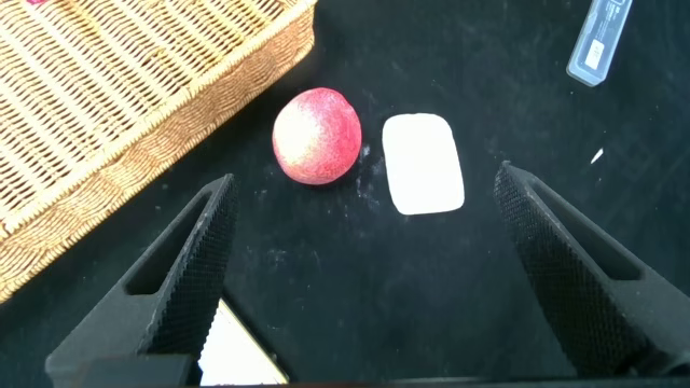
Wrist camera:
Could you estimate how far the spot at pixel <461, 235> is from the camera? I need it in cm.
=> 30.2
From where the camera is, is the spot at pixel <114, 188> the more distant one compared to the spot at pixel <381, 58>?
=> No.
Could you work out the distance between the spot at pixel <115, 235> and the spot at pixel <461, 235>? I need it in cm.
=> 28.2
The spot at pixel <538, 59> or the spot at pixel <145, 210>, which one's closer?
=> spot at pixel <145, 210>
